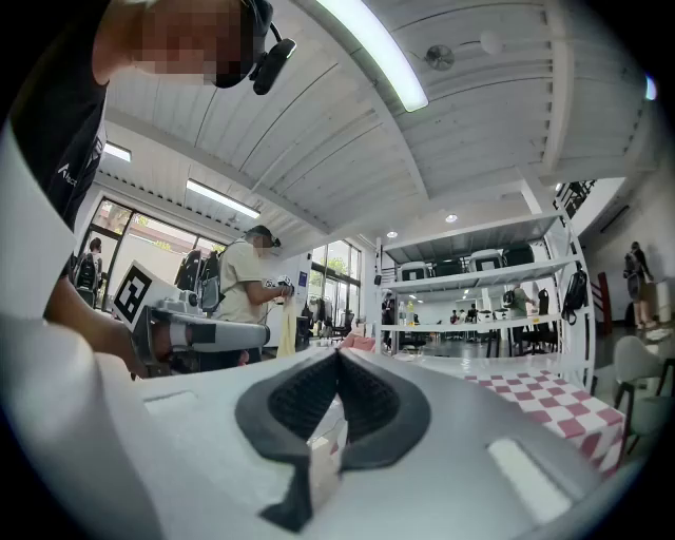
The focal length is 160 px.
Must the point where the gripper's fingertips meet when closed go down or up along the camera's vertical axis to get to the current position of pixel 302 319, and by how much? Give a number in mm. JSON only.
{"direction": "down", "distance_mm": 1491}

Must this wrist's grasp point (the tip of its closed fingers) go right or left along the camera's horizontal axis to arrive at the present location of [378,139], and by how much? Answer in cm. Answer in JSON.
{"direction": "right", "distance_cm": 46.8}

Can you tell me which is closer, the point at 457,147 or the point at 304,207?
the point at 457,147

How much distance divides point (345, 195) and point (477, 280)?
2.242 meters

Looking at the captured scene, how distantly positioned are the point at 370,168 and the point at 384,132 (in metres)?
0.554

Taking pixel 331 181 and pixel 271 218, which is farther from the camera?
pixel 271 218

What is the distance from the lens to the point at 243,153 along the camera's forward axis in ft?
5.562

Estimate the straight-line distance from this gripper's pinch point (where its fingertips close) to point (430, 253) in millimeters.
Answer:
2127

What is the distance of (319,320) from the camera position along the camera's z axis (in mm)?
5320

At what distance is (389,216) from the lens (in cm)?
260.3

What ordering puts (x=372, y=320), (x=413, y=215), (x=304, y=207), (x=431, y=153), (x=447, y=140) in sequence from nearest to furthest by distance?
(x=447, y=140) → (x=431, y=153) → (x=413, y=215) → (x=304, y=207) → (x=372, y=320)

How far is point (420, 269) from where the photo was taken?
1.659 metres

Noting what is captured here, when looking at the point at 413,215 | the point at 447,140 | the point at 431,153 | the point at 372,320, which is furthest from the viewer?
the point at 372,320

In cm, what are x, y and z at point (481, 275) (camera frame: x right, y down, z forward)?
(124.4, 5.6, 111.8)

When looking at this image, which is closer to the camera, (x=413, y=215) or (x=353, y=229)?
(x=413, y=215)

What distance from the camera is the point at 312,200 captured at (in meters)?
2.705

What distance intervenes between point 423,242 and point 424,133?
1.284 meters

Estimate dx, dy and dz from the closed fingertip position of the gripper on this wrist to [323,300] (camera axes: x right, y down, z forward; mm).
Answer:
(-545, 1033, 5433)

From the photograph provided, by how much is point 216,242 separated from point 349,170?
3788mm

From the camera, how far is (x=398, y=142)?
1.389 m

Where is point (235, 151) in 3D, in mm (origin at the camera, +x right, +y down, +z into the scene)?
(-1402, -1606, 1646)

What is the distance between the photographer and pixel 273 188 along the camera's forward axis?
2390 mm

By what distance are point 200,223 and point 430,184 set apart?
4.800 m

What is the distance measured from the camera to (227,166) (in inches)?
72.35

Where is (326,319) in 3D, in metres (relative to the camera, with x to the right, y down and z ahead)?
(-0.448, 1.784, 5.555)

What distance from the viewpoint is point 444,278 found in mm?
1323

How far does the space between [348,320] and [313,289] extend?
1.834 meters
